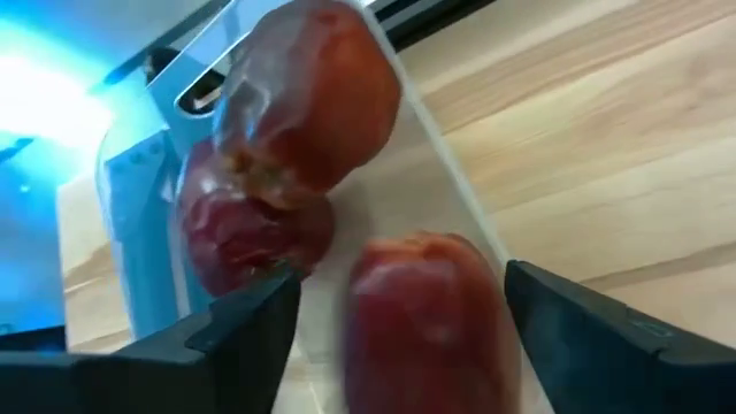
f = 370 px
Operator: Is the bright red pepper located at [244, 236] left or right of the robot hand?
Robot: Left
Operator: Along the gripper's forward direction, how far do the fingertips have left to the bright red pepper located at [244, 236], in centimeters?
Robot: Approximately 4.6 centimeters
